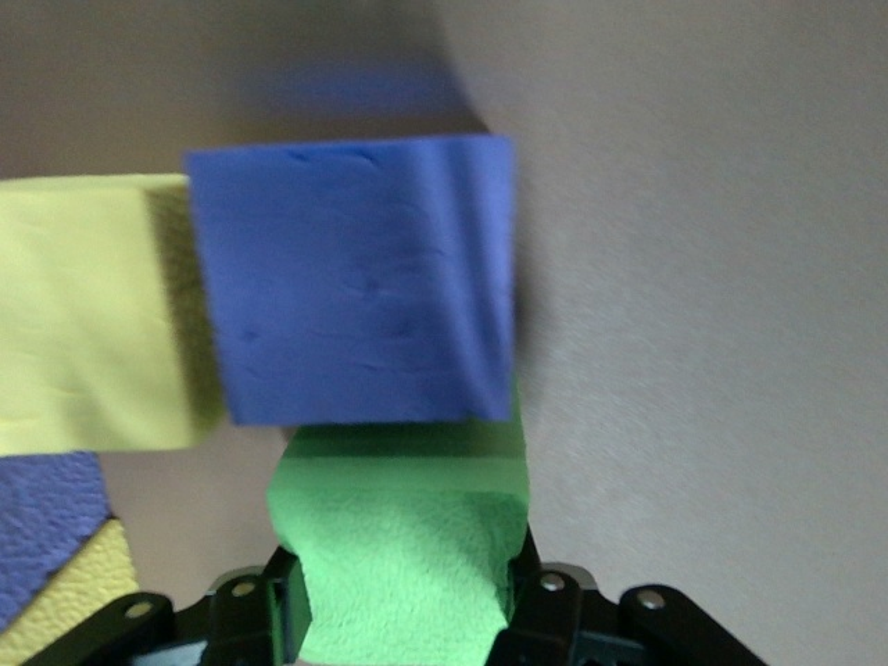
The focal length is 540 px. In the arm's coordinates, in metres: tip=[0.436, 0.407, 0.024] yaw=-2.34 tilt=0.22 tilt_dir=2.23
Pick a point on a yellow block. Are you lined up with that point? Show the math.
Yellow block: pixel (83, 319)
Going straight down, the gripper lands at: (412, 530)
Error right in the image ≈ -0.063 m
Error up in the image ≈ 0.078 m
Image right, in the arm's axes = (cos(yaw), sin(yaw)) = (cos(-2.34), sin(-2.34)) = (-0.696, -0.718)
Image up, in the arm's axes = (-sin(yaw), cos(yaw)) = (0.718, -0.696)
Move = error right * image right + error up * image up = -0.063 * (-0.696, -0.718) + 0.078 * (0.718, -0.696) = (0.100, -0.009) m
Target = tip + move = (0.436, 0.407) + (0.100, -0.009) = (0.536, 0.398) m
Distance to move = sqrt(0.100^2 + (-0.009)^2) = 0.100 m
Lined up (within 0.02 m)? 0.100 >= 0.02, so no
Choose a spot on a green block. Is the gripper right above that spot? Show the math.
Green block: pixel (403, 548)
Going straight down, the gripper lands at: (412, 530)
Error right in the image ≈ 0.001 m
Error up in the image ≈ 0.023 m, after correcting for the viewing angle (in raw pixels, the point is below the landing spot)
Image right, in the arm's axes = (cos(yaw), sin(yaw)) = (cos(-2.34), sin(-2.34)) = (-0.696, -0.718)
Image up, in the arm's axes = (-sin(yaw), cos(yaw)) = (0.718, -0.696)
Move = error right * image right + error up * image up = 0.001 * (-0.696, -0.718) + 0.023 * (0.718, -0.696) = (0.016, -0.017) m
Target = tip + move = (0.436, 0.407) + (0.016, -0.017) = (0.452, 0.390) m
Distance to move = sqrt(0.016^2 + (-0.017)^2) = 0.023 m
Lined up (within 0.02 m)? 0.023 >= 0.02, so no
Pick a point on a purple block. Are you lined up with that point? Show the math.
Purple block: pixel (354, 286)
Going straight down, the gripper lands at: (412, 530)
Error right in the image ≈ -0.006 m
Error up in the image ≈ 0.085 m
Image right, in the arm's axes = (cos(yaw), sin(yaw)) = (cos(-2.34), sin(-2.34)) = (-0.696, -0.718)
Image up, in the arm's axes = (-sin(yaw), cos(yaw)) = (0.718, -0.696)
Move = error right * image right + error up * image up = -0.006 * (-0.696, -0.718) + 0.085 * (0.718, -0.696) = (0.065, -0.055) m
Target = tip + move = (0.436, 0.407) + (0.065, -0.055) = (0.501, 0.352) m
Distance to move = sqrt(0.065^2 + (-0.055)^2) = 0.085 m
Lined up (within 0.02 m)? 0.085 >= 0.02, so no
